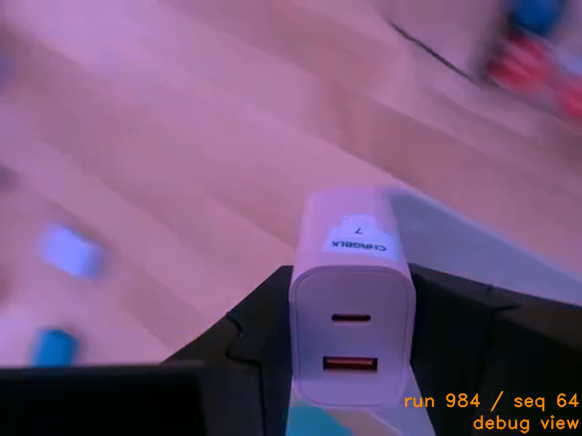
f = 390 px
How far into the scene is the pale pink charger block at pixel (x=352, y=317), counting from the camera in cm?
8.4 centimetres
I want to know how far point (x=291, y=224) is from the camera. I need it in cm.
33.9 centimetres
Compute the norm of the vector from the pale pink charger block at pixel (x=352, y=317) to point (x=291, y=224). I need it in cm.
25.6 centimetres
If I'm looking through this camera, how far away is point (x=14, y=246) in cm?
45.6 centimetres
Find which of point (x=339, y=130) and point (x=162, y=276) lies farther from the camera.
point (x=162, y=276)
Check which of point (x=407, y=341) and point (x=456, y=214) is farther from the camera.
point (x=456, y=214)
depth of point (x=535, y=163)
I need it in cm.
27.5 centimetres
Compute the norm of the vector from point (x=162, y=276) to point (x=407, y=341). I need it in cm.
33.3 centimetres
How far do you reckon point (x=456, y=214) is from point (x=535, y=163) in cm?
6.6 centimetres
